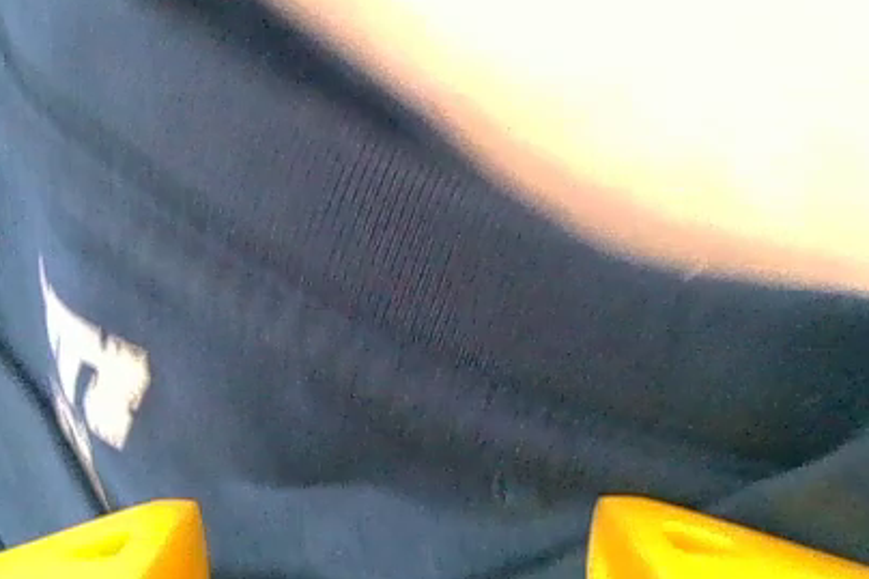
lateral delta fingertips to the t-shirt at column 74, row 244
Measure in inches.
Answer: 1.8in left, roughly.
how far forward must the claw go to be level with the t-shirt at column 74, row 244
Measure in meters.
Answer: 0.037m along the approach axis.
